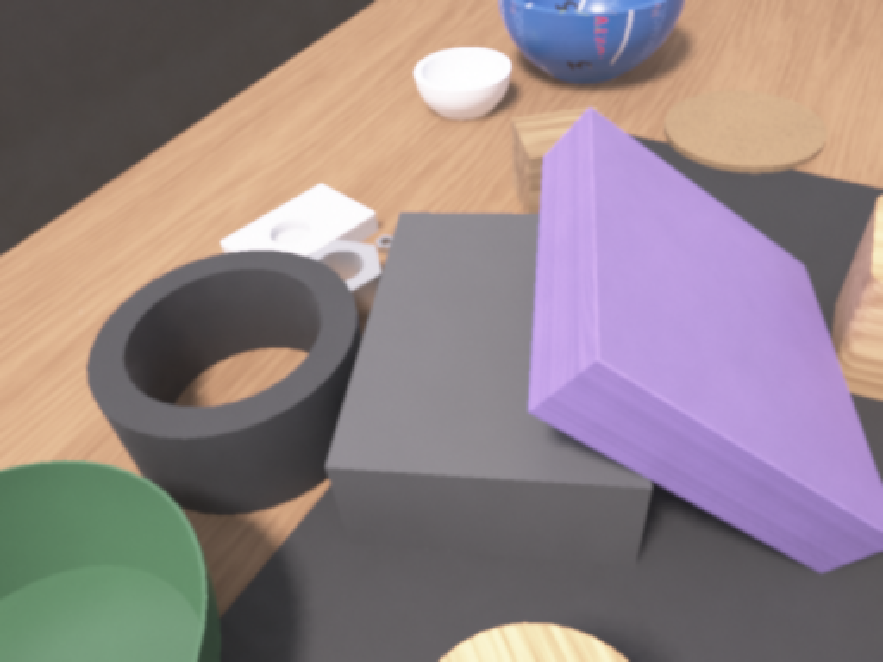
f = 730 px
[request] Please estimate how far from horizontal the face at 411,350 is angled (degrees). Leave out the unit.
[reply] 0
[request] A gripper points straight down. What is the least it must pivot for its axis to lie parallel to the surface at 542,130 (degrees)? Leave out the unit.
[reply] 90
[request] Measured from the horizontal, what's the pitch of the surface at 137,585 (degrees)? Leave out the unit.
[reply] 0
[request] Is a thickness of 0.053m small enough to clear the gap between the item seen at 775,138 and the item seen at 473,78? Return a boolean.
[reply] True
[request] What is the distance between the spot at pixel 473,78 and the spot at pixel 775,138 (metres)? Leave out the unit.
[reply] 0.202
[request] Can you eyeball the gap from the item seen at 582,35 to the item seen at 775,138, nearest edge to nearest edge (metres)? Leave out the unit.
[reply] 0.039
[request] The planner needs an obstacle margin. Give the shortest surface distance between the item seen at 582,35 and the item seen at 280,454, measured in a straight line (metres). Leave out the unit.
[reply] 0.246
